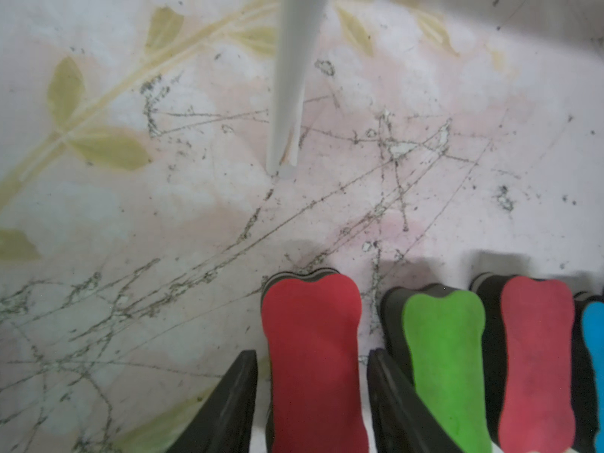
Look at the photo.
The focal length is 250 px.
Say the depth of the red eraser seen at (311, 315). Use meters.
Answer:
0.093 meters.
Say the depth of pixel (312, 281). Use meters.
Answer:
0.096 meters.
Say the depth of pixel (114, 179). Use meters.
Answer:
0.106 meters.
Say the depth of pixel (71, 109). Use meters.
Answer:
0.104 meters.
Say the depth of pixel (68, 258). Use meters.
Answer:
0.103 meters.
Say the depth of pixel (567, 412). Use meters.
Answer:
0.107 meters.
